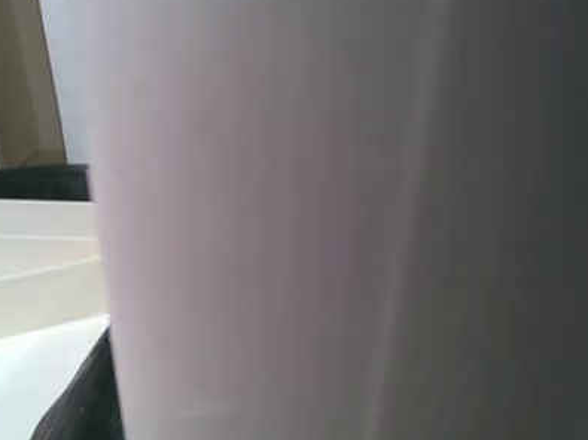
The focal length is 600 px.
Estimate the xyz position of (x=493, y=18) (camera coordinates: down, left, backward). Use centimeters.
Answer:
(-1.4, -1.4, -4.3)

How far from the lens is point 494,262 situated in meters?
0.049

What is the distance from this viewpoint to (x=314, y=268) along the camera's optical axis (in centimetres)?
5.0

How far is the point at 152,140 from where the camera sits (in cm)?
5.2

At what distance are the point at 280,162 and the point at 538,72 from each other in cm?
2.0

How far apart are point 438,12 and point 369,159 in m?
0.011

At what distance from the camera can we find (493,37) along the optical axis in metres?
0.043

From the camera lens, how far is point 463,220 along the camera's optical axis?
1.88 inches

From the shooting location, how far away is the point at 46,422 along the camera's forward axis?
0.074m

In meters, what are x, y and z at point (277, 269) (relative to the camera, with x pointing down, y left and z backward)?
(0.004, 0.001, -0.051)

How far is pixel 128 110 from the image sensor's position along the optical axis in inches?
2.07

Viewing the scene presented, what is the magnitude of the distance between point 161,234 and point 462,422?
0.107ft

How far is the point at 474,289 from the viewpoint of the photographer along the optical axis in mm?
50

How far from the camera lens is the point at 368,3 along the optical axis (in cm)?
4.3

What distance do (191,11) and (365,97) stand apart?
0.049 ft

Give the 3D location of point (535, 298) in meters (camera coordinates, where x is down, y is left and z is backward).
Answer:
(0.007, -0.020, -0.051)

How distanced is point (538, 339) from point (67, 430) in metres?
0.048

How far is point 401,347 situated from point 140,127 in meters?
0.030
